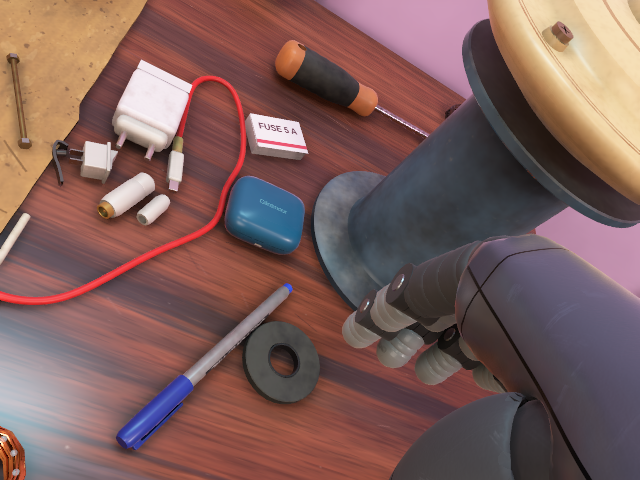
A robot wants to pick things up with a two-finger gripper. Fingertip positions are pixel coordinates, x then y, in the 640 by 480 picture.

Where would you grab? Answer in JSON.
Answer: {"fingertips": [[72, 201], [188, 213]]}

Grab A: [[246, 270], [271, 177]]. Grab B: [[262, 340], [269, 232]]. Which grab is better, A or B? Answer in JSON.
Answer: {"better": "A", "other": "finger_hits_object"}

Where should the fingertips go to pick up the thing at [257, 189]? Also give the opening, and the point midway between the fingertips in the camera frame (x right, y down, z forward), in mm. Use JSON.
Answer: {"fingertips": [[210, 199], [307, 240]], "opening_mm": 77, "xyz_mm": [-42, -13, 388]}

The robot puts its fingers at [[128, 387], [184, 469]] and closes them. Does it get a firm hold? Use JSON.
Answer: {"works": false, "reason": "off_balance"}

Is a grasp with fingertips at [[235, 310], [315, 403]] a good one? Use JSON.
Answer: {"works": true}

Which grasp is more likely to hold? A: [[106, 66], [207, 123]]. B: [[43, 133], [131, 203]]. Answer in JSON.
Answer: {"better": "A", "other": "slips"}

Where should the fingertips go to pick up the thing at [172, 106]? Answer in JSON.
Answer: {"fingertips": [[97, 104], [182, 154]]}

